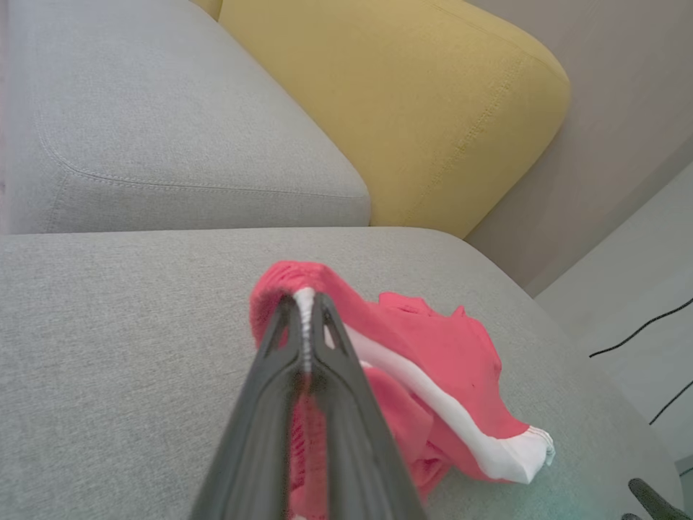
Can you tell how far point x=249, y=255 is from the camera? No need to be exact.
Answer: 34cm
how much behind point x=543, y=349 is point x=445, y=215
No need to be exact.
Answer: 30cm
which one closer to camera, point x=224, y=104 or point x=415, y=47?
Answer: point x=224, y=104
